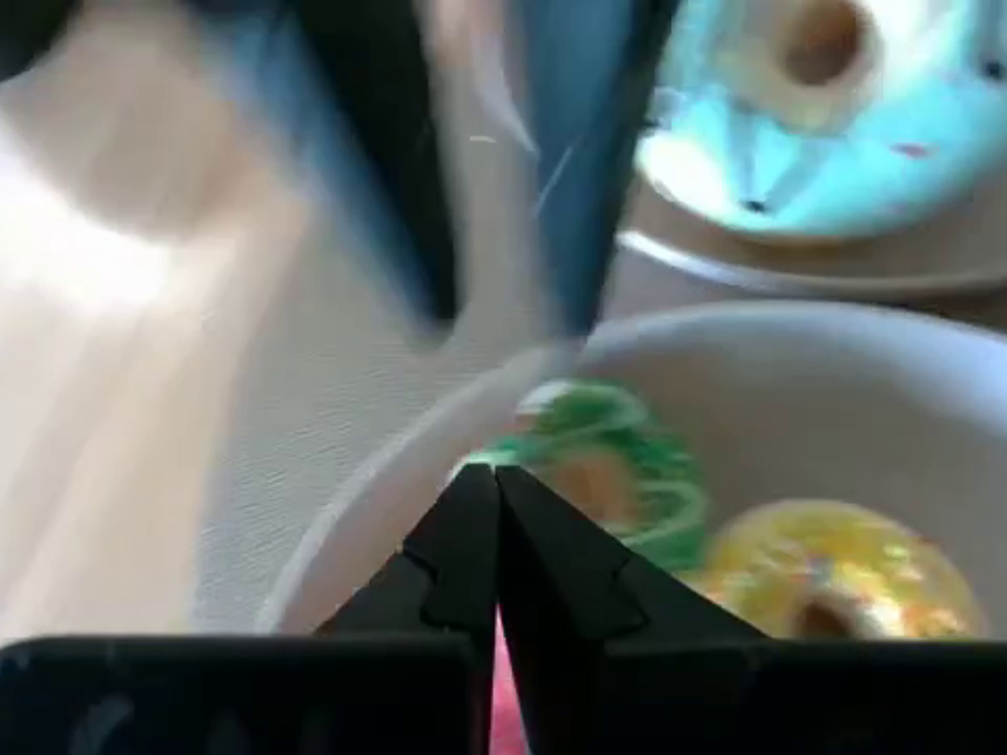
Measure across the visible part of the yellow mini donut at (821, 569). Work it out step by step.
Actual size ≈ 4.7 cm
Edges: (705, 570), (957, 570)
Size in pixels = 957 - 705 = 252 px
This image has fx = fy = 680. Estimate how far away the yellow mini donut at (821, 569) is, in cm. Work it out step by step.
Depth = focal length · actual size / size in pixels = 680 · 4.7 / 252 = 12.7 cm
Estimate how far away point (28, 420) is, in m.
0.235
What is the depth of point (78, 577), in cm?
20.6
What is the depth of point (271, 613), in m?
0.178
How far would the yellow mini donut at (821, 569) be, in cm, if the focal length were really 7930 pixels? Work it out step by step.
Depth = focal length · actual size / size in pixels = 7930 · 4.7 / 252 = 147.9 cm
